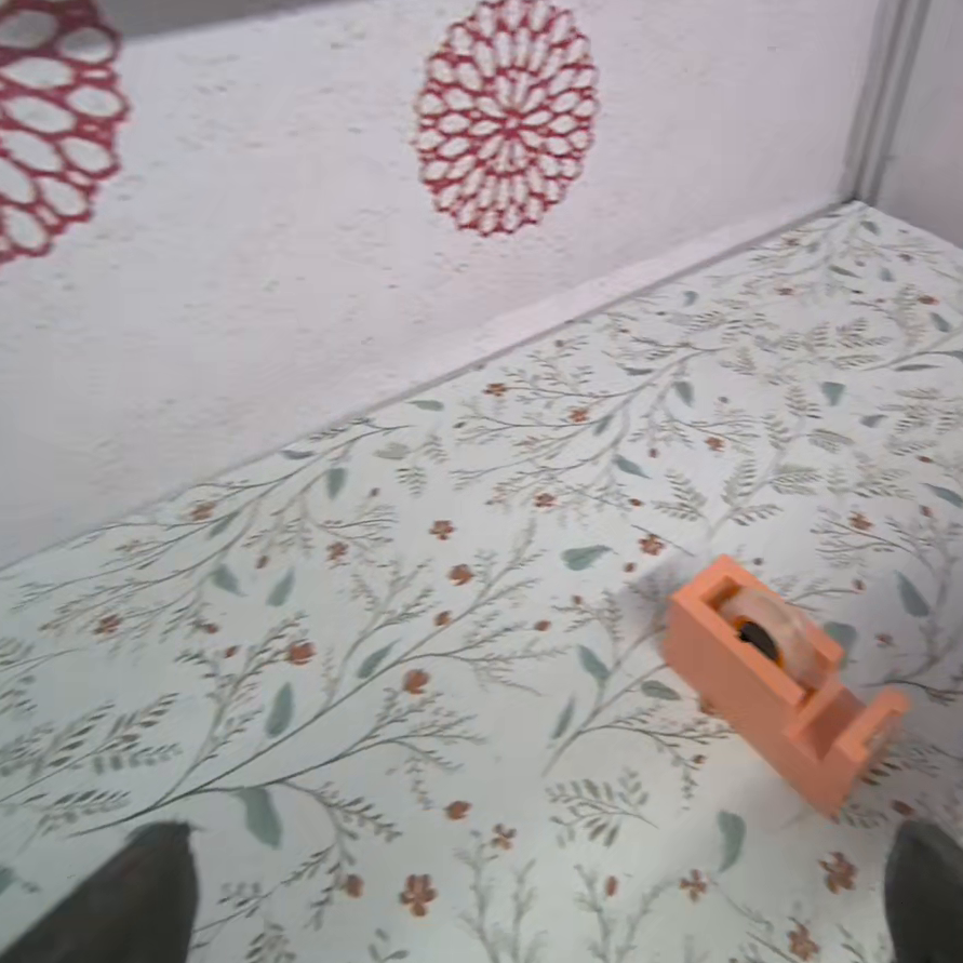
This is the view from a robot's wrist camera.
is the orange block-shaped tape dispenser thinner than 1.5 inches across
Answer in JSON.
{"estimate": false}

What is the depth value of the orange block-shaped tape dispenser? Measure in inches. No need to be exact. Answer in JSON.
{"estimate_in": 14}

